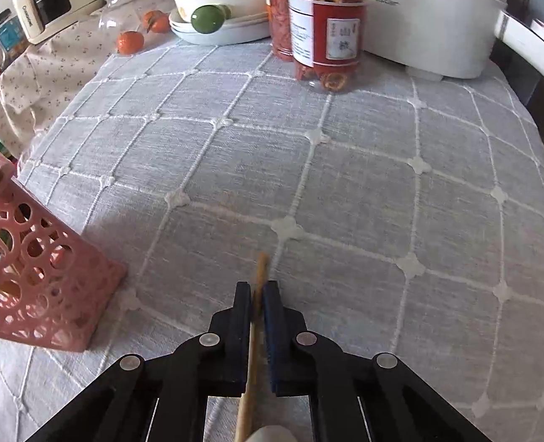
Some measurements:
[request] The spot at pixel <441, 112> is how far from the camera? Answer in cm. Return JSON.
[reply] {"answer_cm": 17.0}
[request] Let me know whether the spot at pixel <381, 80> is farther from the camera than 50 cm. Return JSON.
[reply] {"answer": false}
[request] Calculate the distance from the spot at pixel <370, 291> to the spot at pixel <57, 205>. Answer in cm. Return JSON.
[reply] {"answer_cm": 24.4}
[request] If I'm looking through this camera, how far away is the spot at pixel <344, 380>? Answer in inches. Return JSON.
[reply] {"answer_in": 2.4}
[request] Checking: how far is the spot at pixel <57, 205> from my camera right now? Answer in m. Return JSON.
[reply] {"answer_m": 0.166}
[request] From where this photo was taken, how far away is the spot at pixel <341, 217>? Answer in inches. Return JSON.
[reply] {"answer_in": 5.5}
